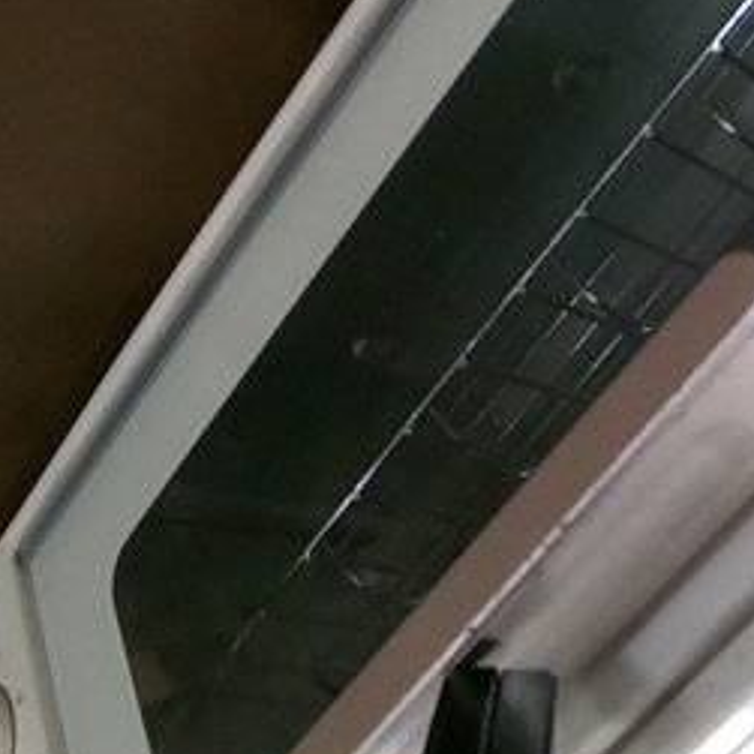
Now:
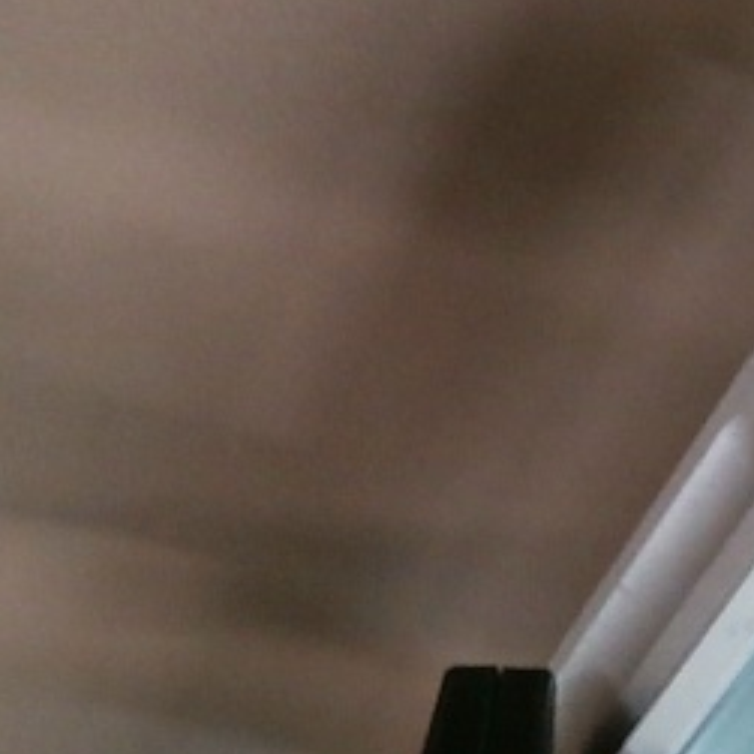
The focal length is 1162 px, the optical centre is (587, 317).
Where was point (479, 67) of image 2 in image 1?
out of view
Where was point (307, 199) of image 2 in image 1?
out of view
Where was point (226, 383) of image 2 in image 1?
out of view
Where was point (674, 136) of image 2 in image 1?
out of view
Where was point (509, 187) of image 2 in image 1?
out of view
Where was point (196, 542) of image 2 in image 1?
out of view
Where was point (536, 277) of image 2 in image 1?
out of view
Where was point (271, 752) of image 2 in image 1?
out of view
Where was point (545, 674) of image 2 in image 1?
on the gripper
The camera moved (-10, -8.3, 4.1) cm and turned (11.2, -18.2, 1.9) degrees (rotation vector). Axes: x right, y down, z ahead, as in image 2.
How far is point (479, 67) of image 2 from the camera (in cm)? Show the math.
Match in image 1: out of view, so can't triangulate
Depth by eye ≈ 16.2 cm
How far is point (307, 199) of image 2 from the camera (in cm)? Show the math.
Match in image 1: out of view, so can't triangulate
Depth by eye ≈ 16.5 cm
